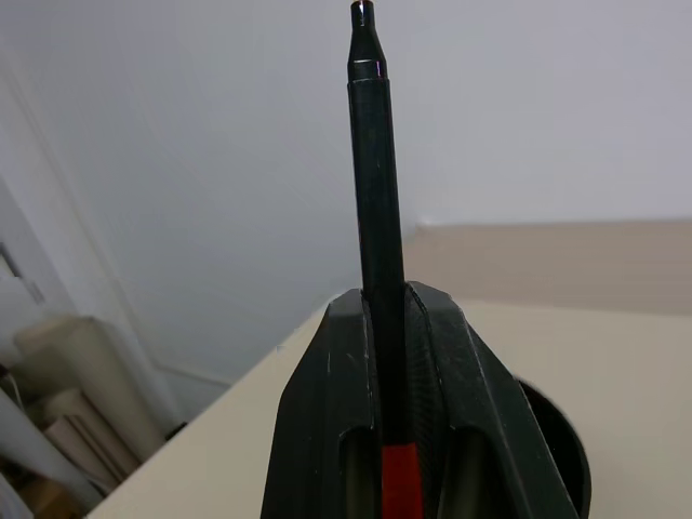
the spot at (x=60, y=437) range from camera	899 mm
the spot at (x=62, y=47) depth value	804 mm
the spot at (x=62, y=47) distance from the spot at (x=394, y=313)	1002 mm
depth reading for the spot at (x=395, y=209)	94 mm
